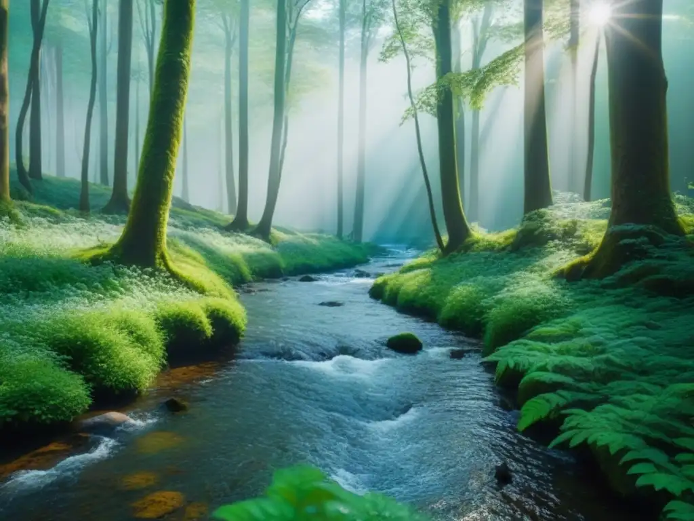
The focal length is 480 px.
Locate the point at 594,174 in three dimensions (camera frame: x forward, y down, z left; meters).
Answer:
(49.12, -8.81, -25.38)

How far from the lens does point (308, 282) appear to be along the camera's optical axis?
18359 millimetres

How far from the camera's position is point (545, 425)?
5324mm

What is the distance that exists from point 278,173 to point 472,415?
2166cm

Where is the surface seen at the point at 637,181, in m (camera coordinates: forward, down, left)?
(7.84, -1.29, -4.76)

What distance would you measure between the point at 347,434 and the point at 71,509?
9.11ft

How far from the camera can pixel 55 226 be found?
13.6 m

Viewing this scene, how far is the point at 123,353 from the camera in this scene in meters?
6.21

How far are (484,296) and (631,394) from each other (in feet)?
19.4

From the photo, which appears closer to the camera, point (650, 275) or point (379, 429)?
point (379, 429)

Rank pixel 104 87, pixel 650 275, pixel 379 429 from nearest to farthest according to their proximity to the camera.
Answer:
pixel 379 429, pixel 650 275, pixel 104 87

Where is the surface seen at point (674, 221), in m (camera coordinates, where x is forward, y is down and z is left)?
(7.86, -0.64, -5.38)

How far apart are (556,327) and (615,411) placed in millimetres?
2036

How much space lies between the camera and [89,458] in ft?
15.0

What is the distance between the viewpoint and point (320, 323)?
10.8 metres

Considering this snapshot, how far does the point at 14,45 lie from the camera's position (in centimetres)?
3747

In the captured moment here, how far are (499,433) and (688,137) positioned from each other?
46263mm

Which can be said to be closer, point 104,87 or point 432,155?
point 104,87

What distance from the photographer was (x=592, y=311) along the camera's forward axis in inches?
251

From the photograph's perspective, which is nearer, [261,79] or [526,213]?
[526,213]

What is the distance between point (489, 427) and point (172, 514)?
11.5 ft

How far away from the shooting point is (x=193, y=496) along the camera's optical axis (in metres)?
4.00

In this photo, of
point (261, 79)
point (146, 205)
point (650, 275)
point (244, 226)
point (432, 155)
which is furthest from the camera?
point (432, 155)
